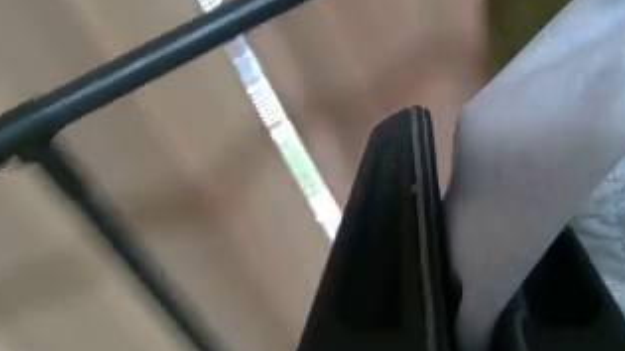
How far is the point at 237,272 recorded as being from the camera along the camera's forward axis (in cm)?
80.3

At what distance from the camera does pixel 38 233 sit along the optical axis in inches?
28.37

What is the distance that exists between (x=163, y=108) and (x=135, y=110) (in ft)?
0.09

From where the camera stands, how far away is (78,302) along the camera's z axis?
2.554 ft

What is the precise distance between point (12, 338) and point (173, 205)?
24.0 centimetres

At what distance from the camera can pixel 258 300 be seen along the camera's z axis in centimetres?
83.2

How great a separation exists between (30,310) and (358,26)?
483 mm

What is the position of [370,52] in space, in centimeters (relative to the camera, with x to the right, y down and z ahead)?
(6.6, -13.6, 70.2)

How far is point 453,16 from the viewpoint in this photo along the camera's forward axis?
2.318 ft

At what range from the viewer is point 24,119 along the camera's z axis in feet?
1.31

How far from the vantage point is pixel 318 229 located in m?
0.80

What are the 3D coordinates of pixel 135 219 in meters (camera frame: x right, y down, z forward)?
(-0.191, 0.048, 0.741)

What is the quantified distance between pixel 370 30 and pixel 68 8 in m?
0.29

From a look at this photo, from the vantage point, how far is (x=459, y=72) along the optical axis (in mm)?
746

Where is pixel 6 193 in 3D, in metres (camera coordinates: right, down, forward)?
(-0.304, 0.018, 0.690)

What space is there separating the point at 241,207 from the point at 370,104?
0.19 meters

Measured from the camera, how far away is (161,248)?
0.77m

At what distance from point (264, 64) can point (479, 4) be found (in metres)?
0.25
